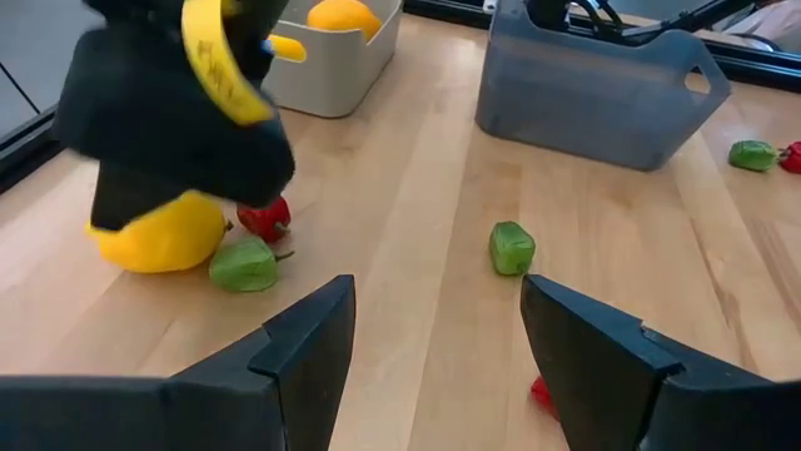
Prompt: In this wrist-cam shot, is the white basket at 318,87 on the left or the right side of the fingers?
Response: left

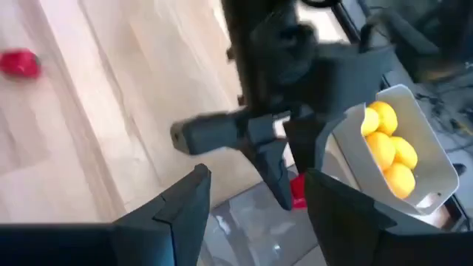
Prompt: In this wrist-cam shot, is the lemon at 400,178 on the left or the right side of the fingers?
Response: right

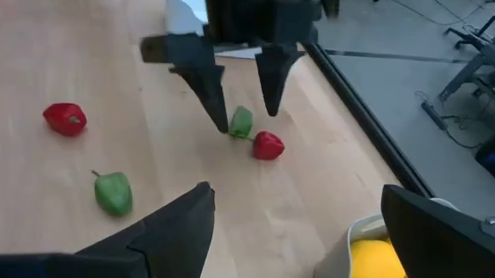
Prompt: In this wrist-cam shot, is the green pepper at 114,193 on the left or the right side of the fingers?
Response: left

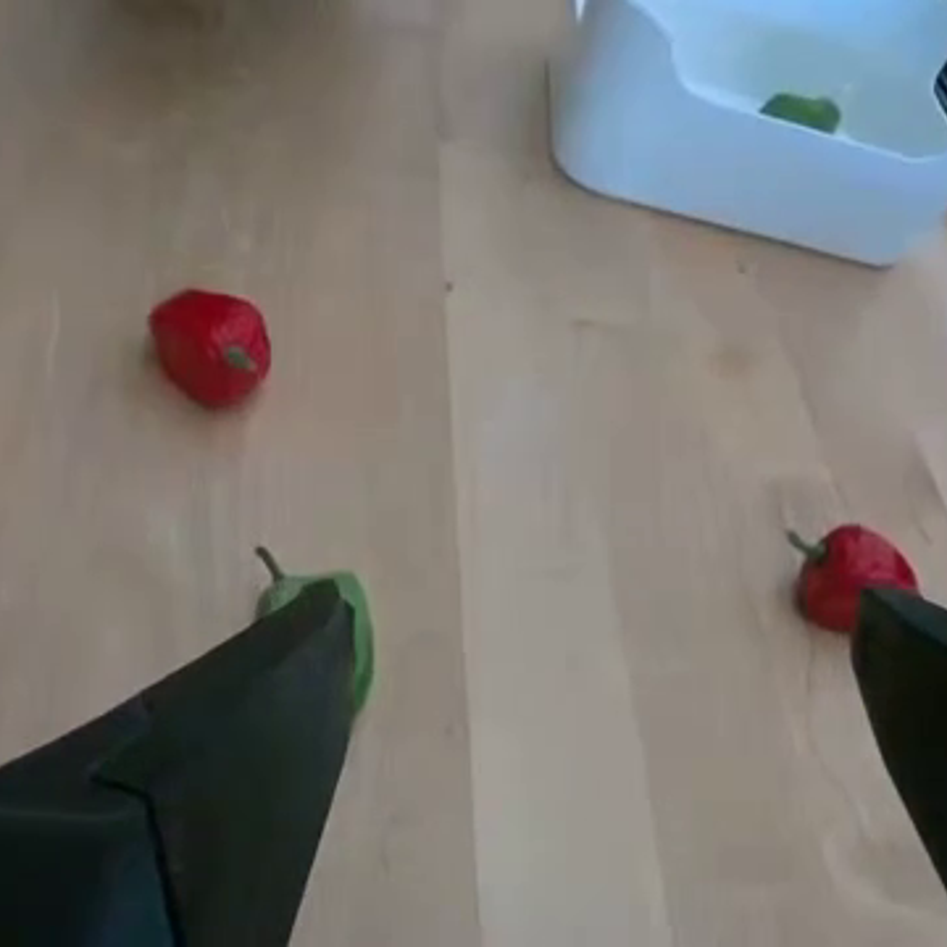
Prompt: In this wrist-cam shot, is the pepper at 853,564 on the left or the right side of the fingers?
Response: right

